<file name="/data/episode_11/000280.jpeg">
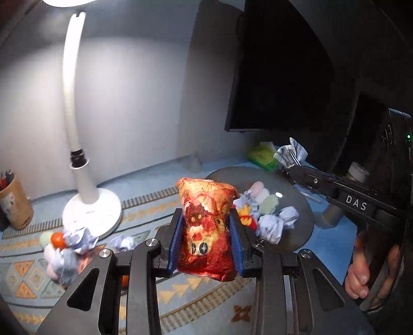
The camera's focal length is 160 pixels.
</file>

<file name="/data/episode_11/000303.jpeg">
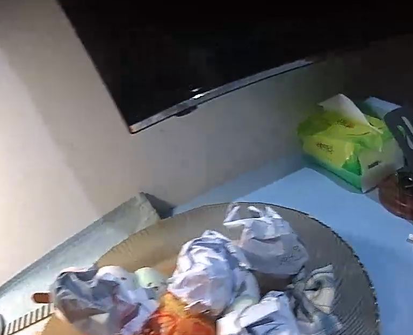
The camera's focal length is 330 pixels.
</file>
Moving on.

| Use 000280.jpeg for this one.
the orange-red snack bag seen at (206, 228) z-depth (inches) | 3.8 |
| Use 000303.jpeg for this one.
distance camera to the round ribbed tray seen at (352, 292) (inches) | 8.0 |
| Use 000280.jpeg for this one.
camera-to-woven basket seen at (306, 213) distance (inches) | 12.2 |
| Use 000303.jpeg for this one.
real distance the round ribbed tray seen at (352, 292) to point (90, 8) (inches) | 12.6 |
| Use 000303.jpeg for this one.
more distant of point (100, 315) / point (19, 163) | point (19, 163) |
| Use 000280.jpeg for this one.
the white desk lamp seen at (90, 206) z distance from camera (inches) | 11.6 |
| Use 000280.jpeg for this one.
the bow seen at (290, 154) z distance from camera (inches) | 7.1 |
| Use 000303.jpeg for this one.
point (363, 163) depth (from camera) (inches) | 15.0 |
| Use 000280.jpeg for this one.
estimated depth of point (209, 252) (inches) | 3.5 |
